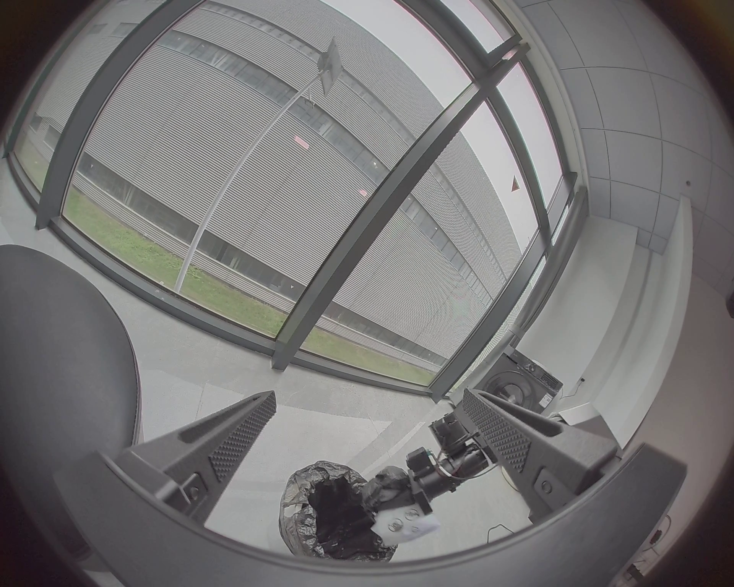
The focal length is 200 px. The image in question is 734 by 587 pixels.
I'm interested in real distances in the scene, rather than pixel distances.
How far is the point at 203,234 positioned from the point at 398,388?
1.53 m

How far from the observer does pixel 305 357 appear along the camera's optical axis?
1.02 m

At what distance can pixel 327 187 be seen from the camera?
0.76 metres

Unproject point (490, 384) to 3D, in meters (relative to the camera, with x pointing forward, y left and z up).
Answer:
(1.473, -1.072, -0.783)

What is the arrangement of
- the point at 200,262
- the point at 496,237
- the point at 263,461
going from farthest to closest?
the point at 496,237, the point at 200,262, the point at 263,461

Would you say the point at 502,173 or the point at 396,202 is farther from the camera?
the point at 502,173

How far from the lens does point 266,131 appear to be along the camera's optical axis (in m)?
0.57

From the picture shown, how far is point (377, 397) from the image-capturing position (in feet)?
3.93

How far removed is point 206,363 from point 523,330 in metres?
2.42

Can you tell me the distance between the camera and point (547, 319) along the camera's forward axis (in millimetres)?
1605

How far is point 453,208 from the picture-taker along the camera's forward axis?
1055 mm

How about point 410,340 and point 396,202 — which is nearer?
point 396,202

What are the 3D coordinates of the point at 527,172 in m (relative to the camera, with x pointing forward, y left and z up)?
(1.147, -1.274, 0.981)

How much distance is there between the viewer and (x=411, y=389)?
153.1cm

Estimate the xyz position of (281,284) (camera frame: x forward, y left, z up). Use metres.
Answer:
(0.870, 0.402, 0.048)

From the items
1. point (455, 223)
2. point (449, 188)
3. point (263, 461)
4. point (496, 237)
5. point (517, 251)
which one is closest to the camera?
point (263, 461)

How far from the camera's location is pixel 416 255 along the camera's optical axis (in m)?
1.09

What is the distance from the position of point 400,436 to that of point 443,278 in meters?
1.00

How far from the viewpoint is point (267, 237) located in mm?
758

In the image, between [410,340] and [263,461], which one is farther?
[410,340]

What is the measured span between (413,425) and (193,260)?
1.50m

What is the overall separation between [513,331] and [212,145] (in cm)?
254.9

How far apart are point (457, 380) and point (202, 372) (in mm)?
1853
